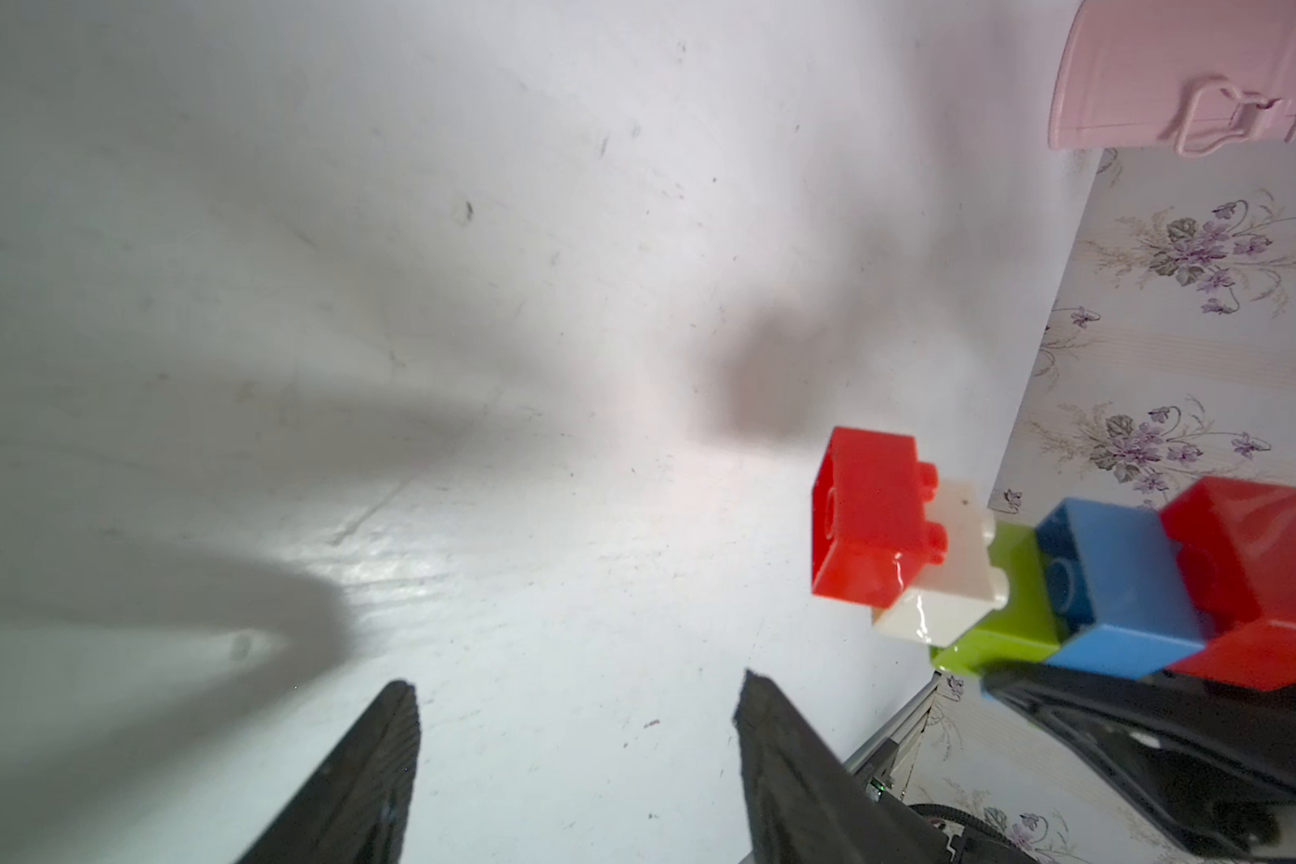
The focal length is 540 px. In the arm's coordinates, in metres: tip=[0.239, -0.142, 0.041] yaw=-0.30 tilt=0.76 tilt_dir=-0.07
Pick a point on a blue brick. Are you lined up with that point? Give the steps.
Blue brick: at (1124, 612)
Going straight down, the gripper lands at: (477, 604)
Error right in the picture ≈ 0.113 m
Error up in the picture ≈ -0.006 m
Picture right, in the arm's axes = (cos(yaw), sin(yaw)) = (cos(-0.30), sin(-0.30)) = (0.955, -0.296)
Picture up, in the arm's axes = (-sin(yaw), cos(yaw)) = (0.296, 0.955)
Move = error right × picture right + error up × picture up = 0.113 × (0.955, -0.296) + (-0.006) × (0.296, 0.955) = (0.106, -0.039) m
New position = tip + move = (0.239, -0.142) + (0.106, -0.039) = (0.345, -0.181) m
Length of the move = √(0.106² + (-0.039)²) = 0.113 m
Lined up (within 0.02 m)? 0.113 ≥ 0.02, so no
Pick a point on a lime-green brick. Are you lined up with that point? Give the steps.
Lime-green brick: at (1016, 632)
Going straight down, the gripper lands at: (477, 604)
Error right in the picture ≈ 0.107 m
Error up in the picture ≈ -0.019 m
Picture right, in the arm's axes = (cos(yaw), sin(yaw)) = (cos(-0.30), sin(-0.30)) = (0.955, -0.296)
Picture up, in the arm's axes = (-sin(yaw), cos(yaw)) = (0.296, 0.955)
Move = error right × picture right + error up × picture up = 0.107 × (0.955, -0.296) + (-0.019) × (0.296, 0.955) = (0.097, -0.050) m
New position = tip + move = (0.239, -0.142) + (0.097, -0.050) = (0.336, -0.192) m
Length of the move = √(0.097² + (-0.050)²) = 0.109 m
Lined up (within 0.02 m)? 0.109 ≥ 0.02, so no
